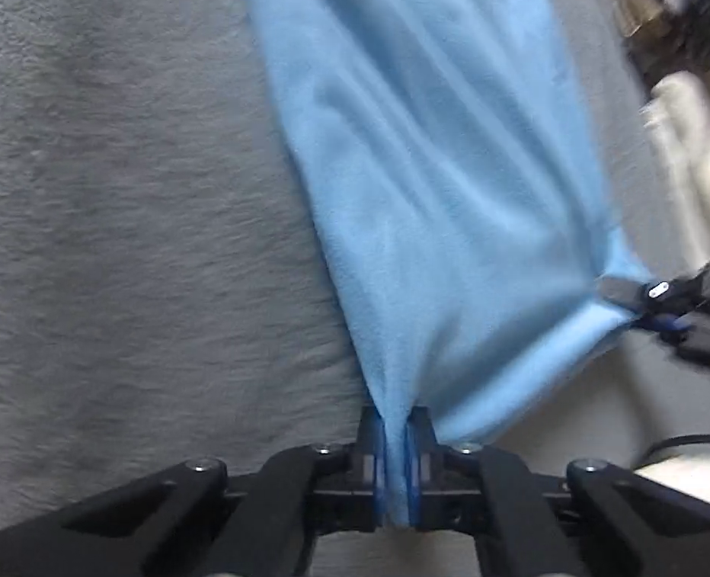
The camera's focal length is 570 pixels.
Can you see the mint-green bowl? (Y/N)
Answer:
N.
